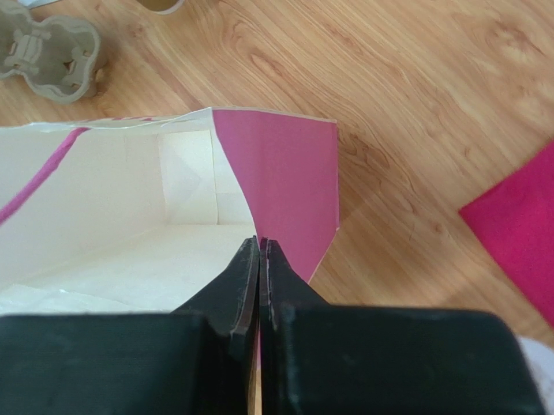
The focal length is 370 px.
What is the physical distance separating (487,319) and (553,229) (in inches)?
15.55

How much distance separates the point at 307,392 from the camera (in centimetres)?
3.0

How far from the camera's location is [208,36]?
453 millimetres

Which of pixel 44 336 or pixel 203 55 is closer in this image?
pixel 44 336

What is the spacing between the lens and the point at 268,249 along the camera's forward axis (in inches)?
5.17

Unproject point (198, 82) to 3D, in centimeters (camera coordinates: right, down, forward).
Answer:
(-9.8, -15.5, 45.3)

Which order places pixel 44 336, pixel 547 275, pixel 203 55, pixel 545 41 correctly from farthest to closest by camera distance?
pixel 203 55 > pixel 545 41 > pixel 547 275 > pixel 44 336

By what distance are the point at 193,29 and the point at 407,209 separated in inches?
13.18

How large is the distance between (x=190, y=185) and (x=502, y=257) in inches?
12.70

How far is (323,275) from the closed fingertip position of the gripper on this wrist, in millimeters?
275

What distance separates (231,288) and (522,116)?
0.40 metres

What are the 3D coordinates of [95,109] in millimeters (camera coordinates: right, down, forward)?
(-242, -130, 481)

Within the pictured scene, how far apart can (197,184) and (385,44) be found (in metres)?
0.26

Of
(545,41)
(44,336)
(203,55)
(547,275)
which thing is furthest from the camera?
(203,55)

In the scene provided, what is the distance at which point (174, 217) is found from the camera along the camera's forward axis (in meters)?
0.42

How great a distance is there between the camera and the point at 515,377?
31 millimetres

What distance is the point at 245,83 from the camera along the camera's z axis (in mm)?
440

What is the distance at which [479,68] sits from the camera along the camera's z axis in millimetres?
390

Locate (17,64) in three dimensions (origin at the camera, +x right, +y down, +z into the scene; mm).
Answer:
(-365, -202, 501)

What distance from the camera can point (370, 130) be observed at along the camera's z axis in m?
0.41

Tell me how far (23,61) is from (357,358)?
1.931 feet

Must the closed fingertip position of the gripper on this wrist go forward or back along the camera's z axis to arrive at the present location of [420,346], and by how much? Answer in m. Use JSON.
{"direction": "back", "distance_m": 0.117}

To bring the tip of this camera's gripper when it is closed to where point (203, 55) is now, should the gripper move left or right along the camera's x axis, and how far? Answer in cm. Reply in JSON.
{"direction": "left", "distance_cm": 8.3}

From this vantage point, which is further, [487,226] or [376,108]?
[376,108]

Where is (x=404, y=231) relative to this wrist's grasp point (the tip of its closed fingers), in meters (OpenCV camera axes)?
(0.141, 0.009, 0.248)

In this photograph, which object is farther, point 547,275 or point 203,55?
point 203,55

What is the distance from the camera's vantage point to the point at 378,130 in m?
0.41
